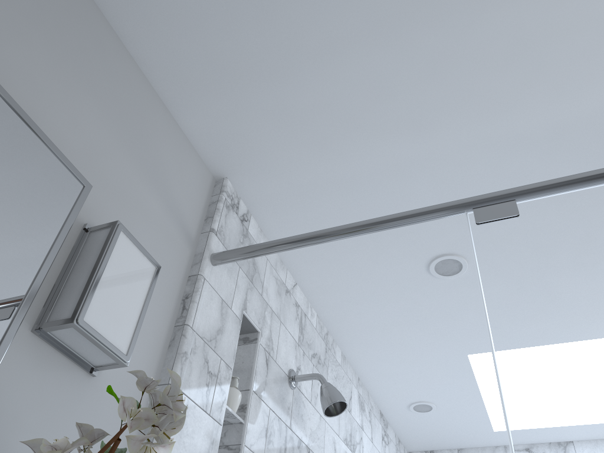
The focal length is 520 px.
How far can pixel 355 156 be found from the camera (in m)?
1.61

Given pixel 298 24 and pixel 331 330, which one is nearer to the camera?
pixel 298 24

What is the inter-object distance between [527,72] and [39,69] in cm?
117

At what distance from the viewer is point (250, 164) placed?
167 centimetres

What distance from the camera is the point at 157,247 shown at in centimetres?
135

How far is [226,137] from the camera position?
1.60 metres

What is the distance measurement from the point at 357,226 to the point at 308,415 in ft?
13.7

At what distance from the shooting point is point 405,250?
227 inches

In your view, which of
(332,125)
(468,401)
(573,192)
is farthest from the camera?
(468,401)

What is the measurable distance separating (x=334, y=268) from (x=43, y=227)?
16.8 ft

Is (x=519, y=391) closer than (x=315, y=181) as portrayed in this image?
No

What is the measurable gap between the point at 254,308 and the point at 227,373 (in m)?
0.81

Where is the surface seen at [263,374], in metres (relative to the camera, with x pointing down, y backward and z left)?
(1.48, -5.20, 0.38)

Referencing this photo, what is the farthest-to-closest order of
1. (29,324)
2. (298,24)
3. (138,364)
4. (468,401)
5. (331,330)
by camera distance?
1. (331,330)
2. (468,401)
3. (298,24)
4. (138,364)
5. (29,324)

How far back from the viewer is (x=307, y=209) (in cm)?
179

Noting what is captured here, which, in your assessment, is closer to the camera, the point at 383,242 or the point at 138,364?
the point at 138,364

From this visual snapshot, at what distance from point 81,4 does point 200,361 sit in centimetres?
432

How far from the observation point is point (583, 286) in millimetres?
4962

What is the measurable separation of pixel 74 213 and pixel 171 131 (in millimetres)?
539

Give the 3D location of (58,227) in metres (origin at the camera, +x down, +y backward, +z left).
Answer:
(0.00, -1.01, 0.47)

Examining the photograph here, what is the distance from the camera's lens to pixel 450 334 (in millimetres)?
5473

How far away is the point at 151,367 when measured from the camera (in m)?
1.23

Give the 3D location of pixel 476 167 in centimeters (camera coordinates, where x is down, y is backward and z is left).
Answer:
(-18, -160, -53)
